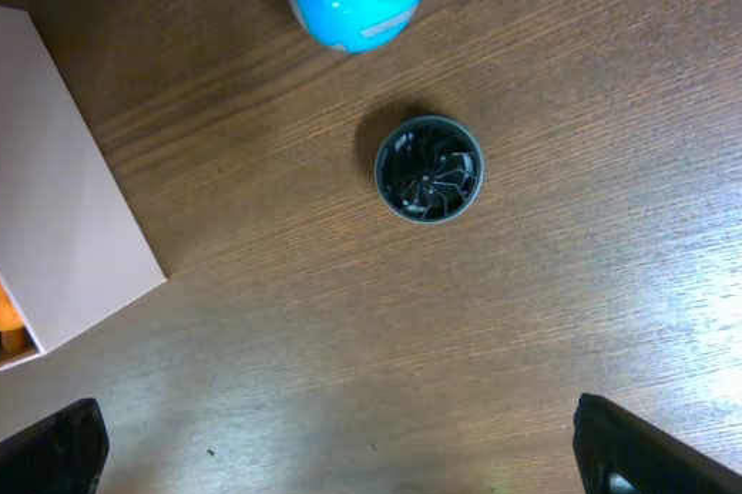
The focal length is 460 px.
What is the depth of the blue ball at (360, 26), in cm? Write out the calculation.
Physical size ≈ 4.5 cm
Edge pixels: (304, 26), (405, 26)
Apparent size = 405 − 304 = 101 px
Distance from the camera = focal length × physical size ÷ apparent size = 460 × 4.5 ÷ 101 = 20.5 cm
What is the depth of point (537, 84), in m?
0.225
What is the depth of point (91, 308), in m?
0.262
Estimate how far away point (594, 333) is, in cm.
25.5
